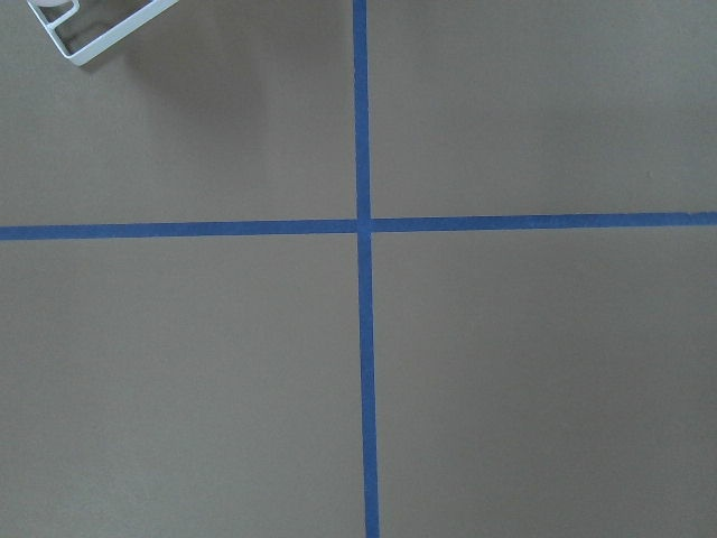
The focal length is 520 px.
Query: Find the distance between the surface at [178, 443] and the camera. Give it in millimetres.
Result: 368 millimetres
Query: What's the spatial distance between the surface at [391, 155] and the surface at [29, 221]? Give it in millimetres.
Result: 261 millimetres
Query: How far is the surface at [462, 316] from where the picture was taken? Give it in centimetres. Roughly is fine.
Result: 37 centimetres
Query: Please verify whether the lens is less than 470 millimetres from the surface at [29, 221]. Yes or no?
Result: Yes
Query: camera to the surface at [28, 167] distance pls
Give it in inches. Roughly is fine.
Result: 15 inches
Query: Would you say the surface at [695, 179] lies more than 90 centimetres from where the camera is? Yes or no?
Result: No
